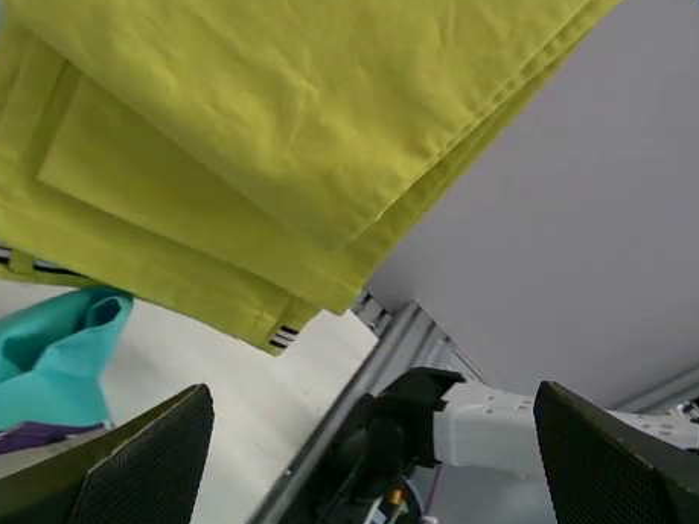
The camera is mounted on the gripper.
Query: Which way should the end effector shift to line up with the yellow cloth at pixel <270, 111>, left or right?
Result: left
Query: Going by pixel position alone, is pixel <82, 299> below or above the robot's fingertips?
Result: above
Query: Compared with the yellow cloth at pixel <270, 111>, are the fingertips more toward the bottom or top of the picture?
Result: bottom
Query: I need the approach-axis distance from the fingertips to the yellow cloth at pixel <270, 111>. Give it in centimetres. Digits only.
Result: 16.3
